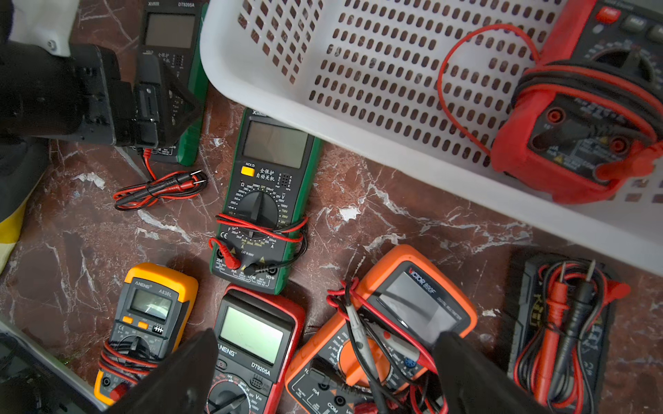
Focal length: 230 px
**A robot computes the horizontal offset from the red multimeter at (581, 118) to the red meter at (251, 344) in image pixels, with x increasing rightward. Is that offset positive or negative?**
negative

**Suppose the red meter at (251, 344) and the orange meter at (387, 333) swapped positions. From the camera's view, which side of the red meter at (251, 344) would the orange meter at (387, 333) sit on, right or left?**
left

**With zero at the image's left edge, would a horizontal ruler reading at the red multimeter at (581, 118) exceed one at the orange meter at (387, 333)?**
yes

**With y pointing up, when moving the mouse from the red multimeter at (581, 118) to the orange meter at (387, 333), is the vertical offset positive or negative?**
negative

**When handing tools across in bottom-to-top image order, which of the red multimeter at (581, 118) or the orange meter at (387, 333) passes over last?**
the red multimeter

